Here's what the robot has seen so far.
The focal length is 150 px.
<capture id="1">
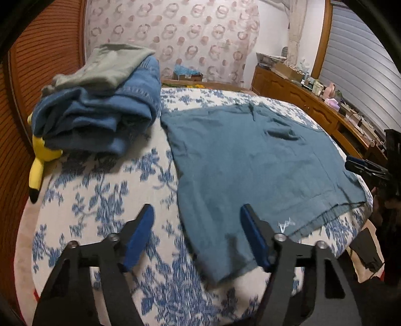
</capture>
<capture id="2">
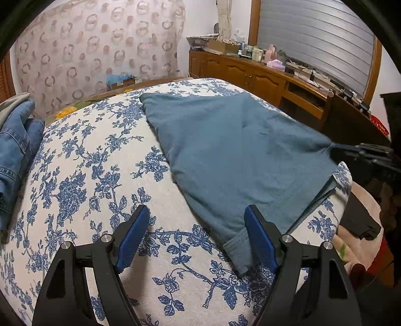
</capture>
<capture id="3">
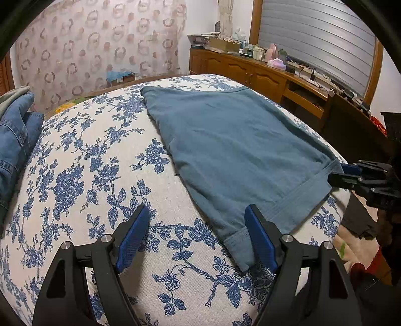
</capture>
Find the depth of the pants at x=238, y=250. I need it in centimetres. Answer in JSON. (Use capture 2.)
{"answer_cm": 10.7}
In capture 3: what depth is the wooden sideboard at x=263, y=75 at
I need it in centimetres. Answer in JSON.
{"answer_cm": 112.8}
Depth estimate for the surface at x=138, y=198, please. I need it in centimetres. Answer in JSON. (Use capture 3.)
{"answer_cm": 13.4}
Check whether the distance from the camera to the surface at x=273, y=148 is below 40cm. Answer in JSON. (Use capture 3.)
{"answer": true}
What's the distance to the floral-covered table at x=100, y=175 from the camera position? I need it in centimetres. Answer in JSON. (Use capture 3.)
{"answer_cm": 14.7}
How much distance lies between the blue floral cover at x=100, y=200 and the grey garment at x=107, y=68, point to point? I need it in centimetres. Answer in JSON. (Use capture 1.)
{"answer_cm": 17.3}
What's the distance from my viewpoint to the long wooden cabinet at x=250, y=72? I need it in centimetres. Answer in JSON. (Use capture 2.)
{"answer_cm": 123.0}
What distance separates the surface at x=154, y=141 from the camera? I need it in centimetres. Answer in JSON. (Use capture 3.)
{"answer_cm": 18.8}
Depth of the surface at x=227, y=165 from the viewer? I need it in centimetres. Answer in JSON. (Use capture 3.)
{"answer_cm": 16.1}
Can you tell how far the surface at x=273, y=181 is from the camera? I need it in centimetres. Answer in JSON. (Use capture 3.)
{"answer_cm": 15.1}
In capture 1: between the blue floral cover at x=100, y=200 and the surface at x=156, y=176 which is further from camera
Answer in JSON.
{"answer": "surface at x=156, y=176"}
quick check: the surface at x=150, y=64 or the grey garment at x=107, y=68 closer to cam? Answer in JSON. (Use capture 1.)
{"answer": "grey garment at x=107, y=68"}
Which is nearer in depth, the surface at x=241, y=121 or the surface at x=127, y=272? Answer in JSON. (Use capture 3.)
{"answer": "surface at x=127, y=272"}
